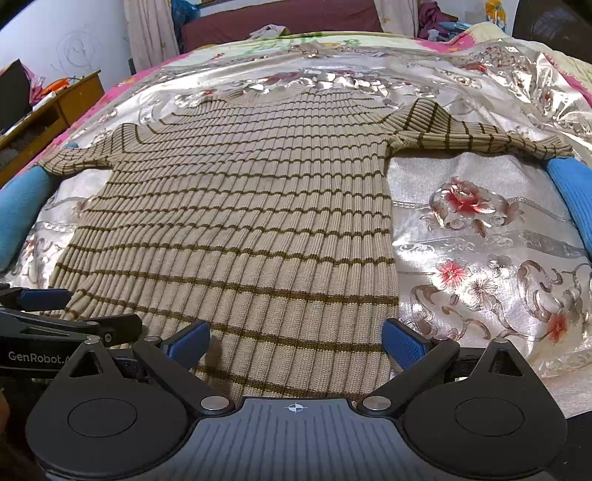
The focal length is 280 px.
Give me the range from the camera to pixel column 405, row 339.
Answer:
0.102 meters
What is the depth value of pixel column 315, row 197?
Answer:
0.226 meters
Of pixel column 100, row 327 and pixel column 456, row 209, which one is farther from the camera?
Answer:
pixel column 456, row 209
Estimate the camera's range to pixel column 134, row 147.
Answer:
0.352 meters
how far away is pixel column 255, row 336 from the camera in this shot
Answer:
0.153 meters
Range to pixel column 129, row 279?
Answer:
0.192 meters
